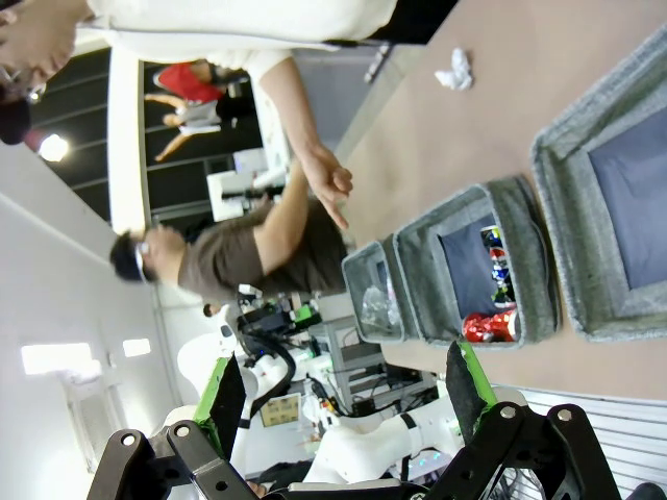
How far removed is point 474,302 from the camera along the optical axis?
62.2 centimetres

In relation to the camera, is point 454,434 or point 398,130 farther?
point 454,434

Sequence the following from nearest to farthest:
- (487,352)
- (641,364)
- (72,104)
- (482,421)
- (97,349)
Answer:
1. (482,421)
2. (641,364)
3. (487,352)
4. (97,349)
5. (72,104)

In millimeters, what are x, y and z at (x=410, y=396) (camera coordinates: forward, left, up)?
(2622, -571, -1010)

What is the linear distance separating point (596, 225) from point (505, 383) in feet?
1.067

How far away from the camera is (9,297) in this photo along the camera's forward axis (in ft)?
6.118

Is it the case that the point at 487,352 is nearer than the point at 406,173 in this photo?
Yes

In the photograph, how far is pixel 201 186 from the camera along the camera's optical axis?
18.602ft

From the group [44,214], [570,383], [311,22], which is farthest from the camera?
[44,214]

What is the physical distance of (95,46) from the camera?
4288 mm

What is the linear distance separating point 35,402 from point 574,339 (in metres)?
2.735

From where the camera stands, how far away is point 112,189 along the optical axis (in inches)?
192.43

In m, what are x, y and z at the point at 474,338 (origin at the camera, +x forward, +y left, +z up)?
(0.559, -0.223, -0.125)

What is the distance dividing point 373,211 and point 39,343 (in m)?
2.577

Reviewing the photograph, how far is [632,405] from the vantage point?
0.441 meters

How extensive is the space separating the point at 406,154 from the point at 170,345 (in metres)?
5.806

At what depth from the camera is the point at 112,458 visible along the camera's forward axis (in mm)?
78

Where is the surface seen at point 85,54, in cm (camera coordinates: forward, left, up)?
(435.8, 375.8, 310.9)

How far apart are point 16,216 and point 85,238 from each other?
1.373m

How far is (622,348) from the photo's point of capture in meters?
0.340

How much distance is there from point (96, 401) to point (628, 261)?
3537mm

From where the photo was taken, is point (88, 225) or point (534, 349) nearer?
point (534, 349)

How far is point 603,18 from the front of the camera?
0.266m
